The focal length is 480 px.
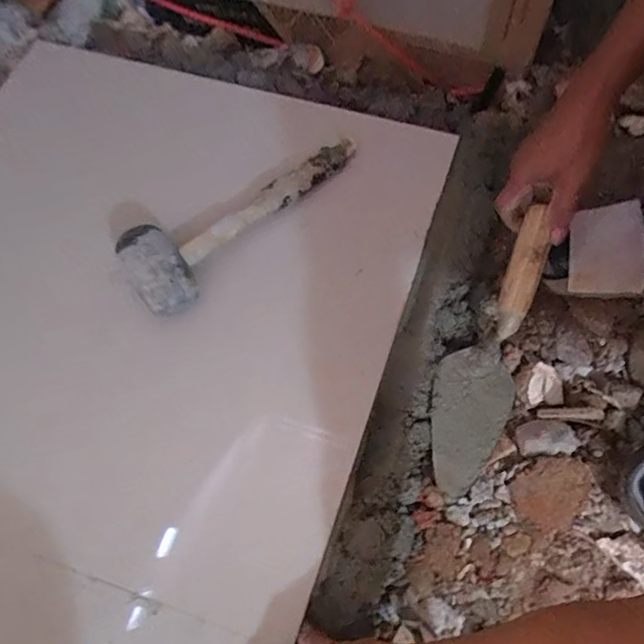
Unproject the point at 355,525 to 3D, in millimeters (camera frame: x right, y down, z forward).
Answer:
(32, 196, 438)

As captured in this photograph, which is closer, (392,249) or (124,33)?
(392,249)

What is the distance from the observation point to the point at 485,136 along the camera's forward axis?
62.7cm

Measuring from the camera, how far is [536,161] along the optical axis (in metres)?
0.452

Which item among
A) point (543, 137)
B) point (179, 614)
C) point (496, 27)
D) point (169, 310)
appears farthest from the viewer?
point (496, 27)

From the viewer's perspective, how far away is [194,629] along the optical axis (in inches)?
15.69

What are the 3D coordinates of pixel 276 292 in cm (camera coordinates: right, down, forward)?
(-4.8, -2.8, 54.0)

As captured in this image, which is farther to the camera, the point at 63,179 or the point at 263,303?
the point at 63,179

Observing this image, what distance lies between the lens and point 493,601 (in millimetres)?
423

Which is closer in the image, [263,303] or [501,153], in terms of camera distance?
[263,303]

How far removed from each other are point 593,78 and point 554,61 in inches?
15.26

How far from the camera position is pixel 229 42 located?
0.810 metres

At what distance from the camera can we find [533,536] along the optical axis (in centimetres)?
44.9

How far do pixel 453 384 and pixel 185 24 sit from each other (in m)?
0.788

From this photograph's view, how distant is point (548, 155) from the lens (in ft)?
1.466

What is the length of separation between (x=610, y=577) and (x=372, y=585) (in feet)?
0.798

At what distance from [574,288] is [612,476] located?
20.4 cm

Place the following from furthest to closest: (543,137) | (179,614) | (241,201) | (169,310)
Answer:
1. (241,201)
2. (169,310)
3. (543,137)
4. (179,614)

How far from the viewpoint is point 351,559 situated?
41.2 centimetres

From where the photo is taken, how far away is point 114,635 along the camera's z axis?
0.397 m

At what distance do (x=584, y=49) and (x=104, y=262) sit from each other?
72.4 cm

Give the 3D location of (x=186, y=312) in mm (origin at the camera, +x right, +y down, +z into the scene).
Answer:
(-144, -7, 529)

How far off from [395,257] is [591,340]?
0.242 m
